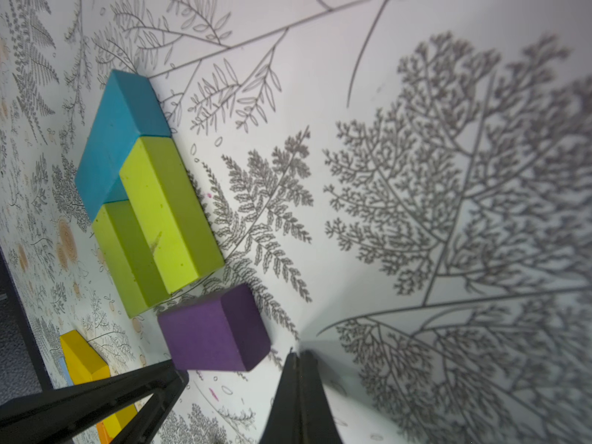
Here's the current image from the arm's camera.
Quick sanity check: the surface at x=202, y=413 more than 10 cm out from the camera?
yep
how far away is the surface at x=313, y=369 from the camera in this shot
8.2 cm
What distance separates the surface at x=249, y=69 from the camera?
8.3 cm
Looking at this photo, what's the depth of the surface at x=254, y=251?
9.9 cm
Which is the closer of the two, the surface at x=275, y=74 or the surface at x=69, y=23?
the surface at x=275, y=74
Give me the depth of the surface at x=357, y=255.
7.5 cm
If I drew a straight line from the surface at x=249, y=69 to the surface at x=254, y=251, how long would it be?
6.0 cm
